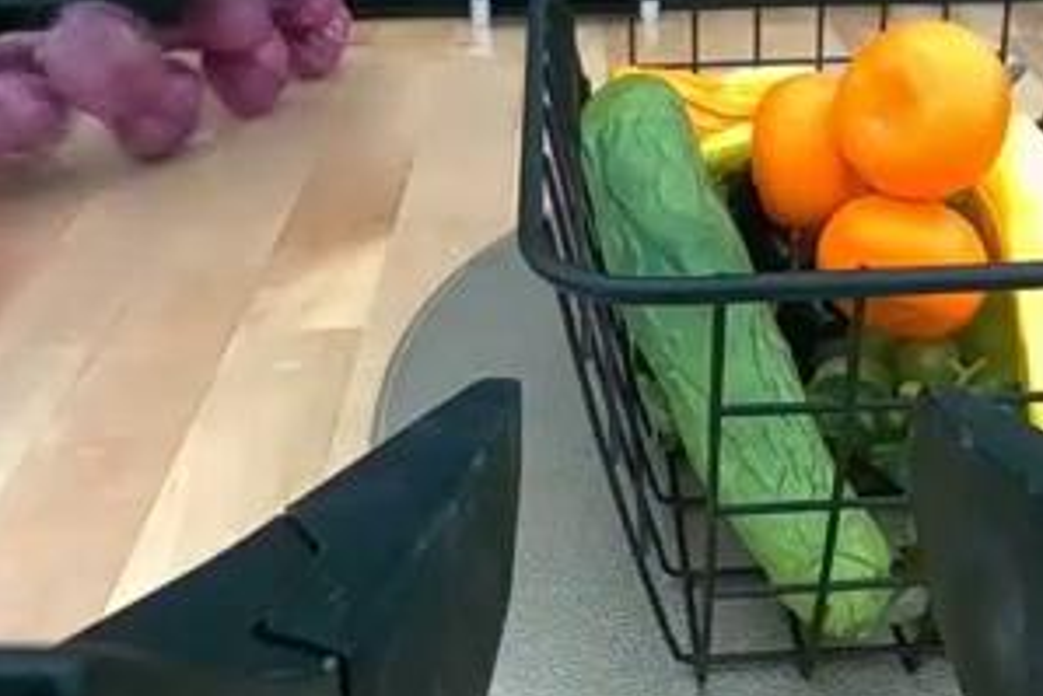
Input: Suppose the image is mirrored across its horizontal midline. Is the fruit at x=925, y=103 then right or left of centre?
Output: right
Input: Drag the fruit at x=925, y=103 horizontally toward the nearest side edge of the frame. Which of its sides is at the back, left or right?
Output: left
